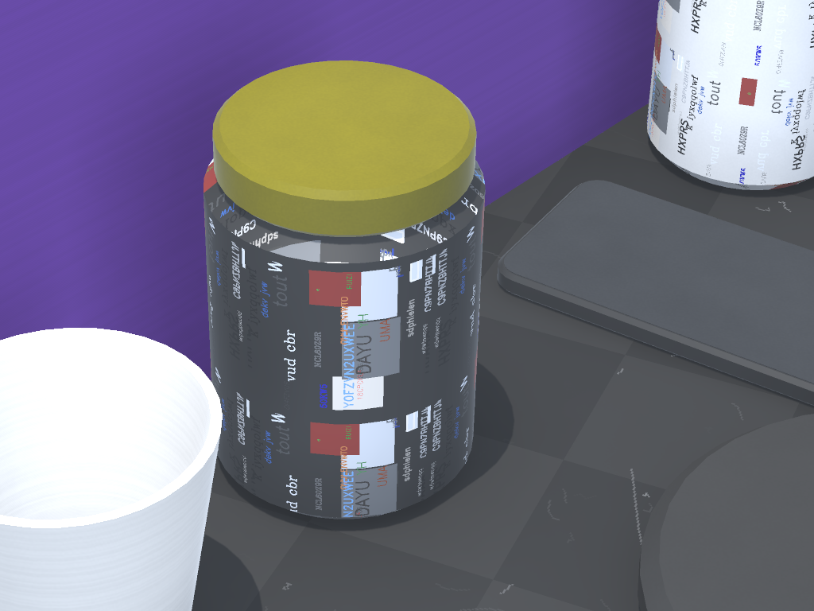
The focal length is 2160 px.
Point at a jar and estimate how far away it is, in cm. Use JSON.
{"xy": [344, 286], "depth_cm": 58.7}
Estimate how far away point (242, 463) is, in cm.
64.0
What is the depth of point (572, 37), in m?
0.781
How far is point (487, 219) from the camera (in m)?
0.776
